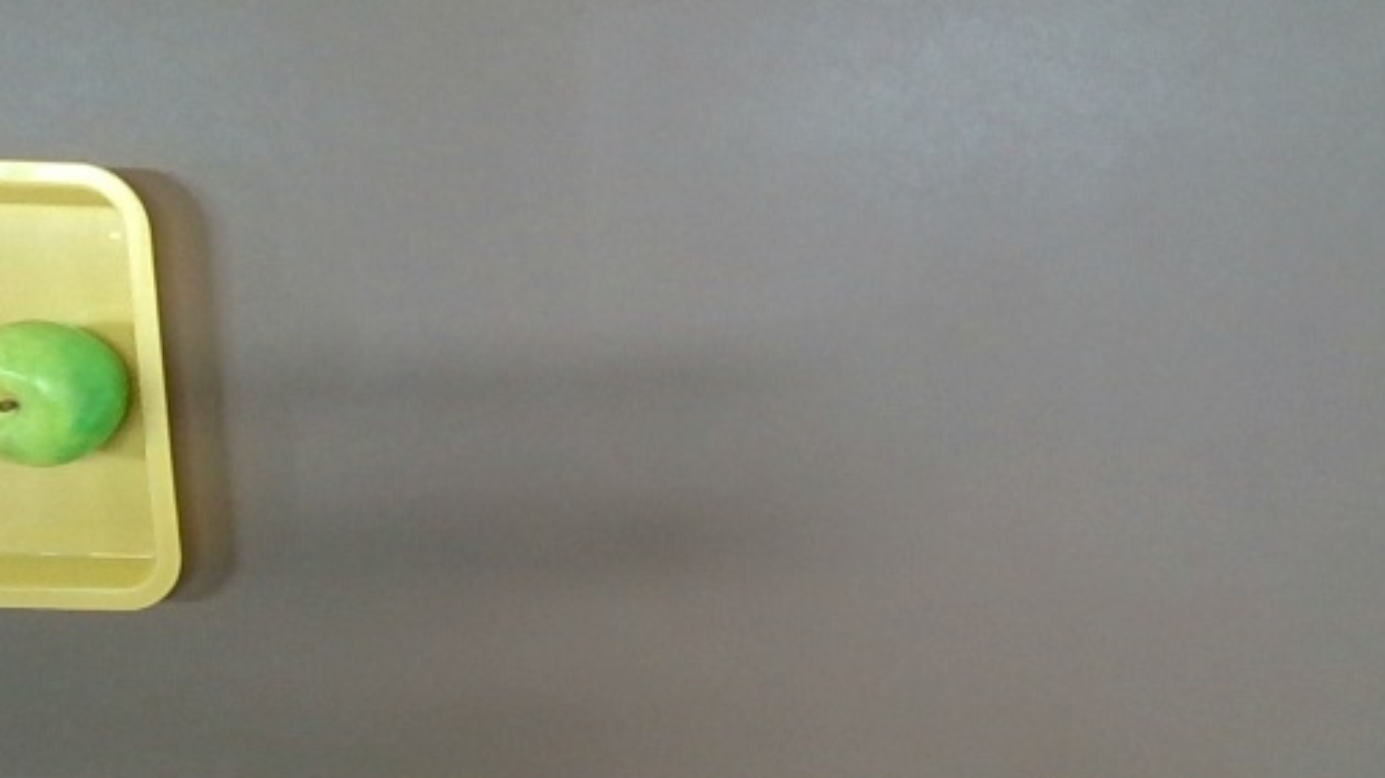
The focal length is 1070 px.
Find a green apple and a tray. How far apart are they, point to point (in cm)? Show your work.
Green apple: at (39, 386), depth ~ 57.5 cm
Tray: at (15, 240), depth ~ 61.9 cm
Difference across the image ~ 9.9 cm
Depth difference = 61.9 - 57.5 = 4.4 cm
Distance = sqrt(difference across the image**2 + depth difference**2) = sqrt(9.9**2 + 4.4**2) = 10.8 cm
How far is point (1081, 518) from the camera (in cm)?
65.9
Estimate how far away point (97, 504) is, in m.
0.66
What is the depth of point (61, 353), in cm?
58.6
